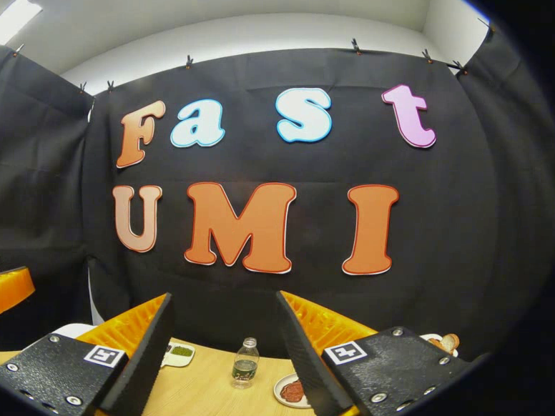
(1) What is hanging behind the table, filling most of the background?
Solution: It is a large black cloth or curtain.
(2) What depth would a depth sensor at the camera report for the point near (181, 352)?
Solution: It's about 566 mm away.
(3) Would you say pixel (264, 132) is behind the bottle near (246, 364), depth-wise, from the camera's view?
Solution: Yes.
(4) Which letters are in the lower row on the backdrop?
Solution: U, M and I
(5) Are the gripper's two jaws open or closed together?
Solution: Open, with a gap between them
